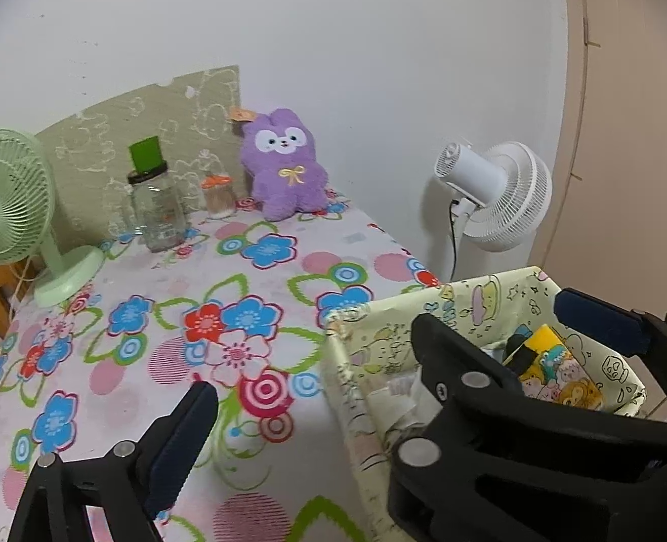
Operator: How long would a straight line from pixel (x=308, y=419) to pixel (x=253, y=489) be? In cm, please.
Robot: Around 7.4 centimeters.
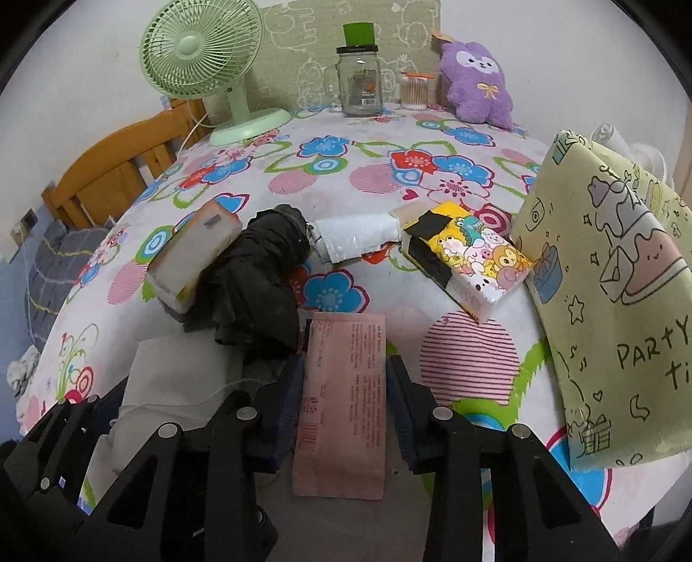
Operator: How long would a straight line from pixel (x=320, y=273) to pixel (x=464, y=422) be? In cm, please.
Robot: Around 12.5 centimeters.
